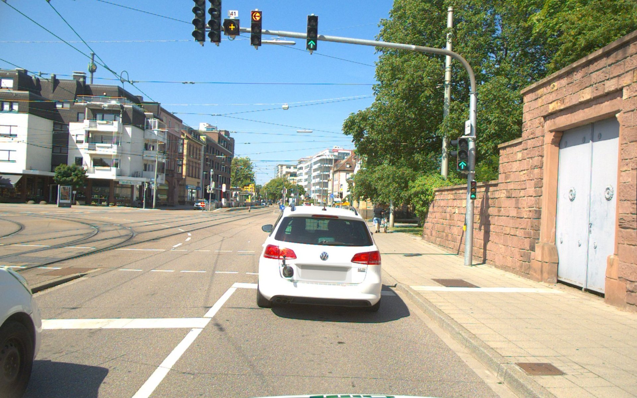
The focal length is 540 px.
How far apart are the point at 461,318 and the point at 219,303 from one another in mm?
3409

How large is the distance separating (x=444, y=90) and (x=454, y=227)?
820 cm

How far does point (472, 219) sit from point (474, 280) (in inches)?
207

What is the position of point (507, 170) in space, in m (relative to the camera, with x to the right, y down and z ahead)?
(4.45, -0.59, 12.94)

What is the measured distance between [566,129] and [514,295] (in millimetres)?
3544

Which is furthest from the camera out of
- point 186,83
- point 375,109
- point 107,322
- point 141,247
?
point 375,109

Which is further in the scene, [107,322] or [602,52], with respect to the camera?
[602,52]

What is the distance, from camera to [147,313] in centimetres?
704

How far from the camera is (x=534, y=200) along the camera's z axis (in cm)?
1126

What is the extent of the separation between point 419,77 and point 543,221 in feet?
45.0

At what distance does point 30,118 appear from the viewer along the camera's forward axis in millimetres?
63349

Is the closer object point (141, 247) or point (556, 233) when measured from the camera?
point (556, 233)

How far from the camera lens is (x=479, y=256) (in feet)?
48.9

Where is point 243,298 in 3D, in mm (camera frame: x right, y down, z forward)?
(-1264, 1531, 8417)

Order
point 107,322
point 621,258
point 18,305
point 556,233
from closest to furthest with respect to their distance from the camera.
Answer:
point 18,305 → point 107,322 → point 621,258 → point 556,233

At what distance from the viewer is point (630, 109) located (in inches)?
315

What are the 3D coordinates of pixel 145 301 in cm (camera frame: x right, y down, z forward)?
(-256, 145, 769)

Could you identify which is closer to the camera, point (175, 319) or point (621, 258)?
point (175, 319)

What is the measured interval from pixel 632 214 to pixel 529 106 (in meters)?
4.42

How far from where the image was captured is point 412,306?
839 cm

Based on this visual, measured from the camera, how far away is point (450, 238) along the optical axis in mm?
18175

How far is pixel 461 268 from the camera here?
1304cm

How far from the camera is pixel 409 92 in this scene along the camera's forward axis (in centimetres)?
2371
